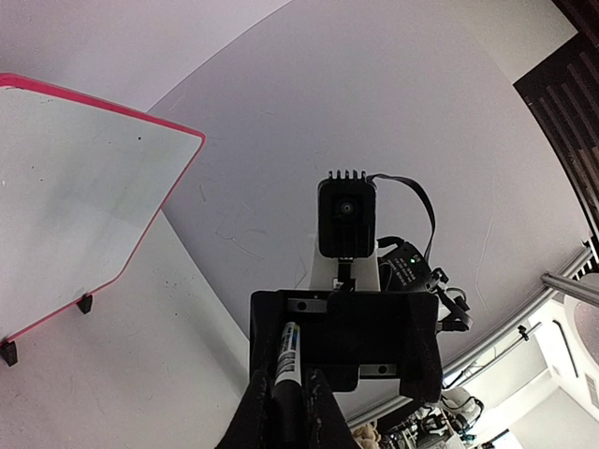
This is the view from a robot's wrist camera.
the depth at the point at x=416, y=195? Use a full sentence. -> The camera depth at the point at x=416, y=195 is 72.1 centimetres.
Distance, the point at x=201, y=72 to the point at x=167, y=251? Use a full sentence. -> The distance of the point at x=201, y=72 from the point at x=167, y=251 is about 50.6 centimetres.
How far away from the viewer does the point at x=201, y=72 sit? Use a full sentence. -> The point at x=201, y=72 lies at roughly 81.8 centimetres from the camera.
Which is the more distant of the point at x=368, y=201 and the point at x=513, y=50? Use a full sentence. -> Out of the point at x=368, y=201 and the point at x=513, y=50, the one further from the camera is the point at x=513, y=50.
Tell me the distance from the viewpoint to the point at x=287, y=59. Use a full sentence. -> Relative to the camera, the point at x=287, y=59 sits at a depth of 77.5 centimetres.
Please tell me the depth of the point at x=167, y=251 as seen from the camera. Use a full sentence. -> The point at x=167, y=251 sits 69.6 centimetres from the camera.
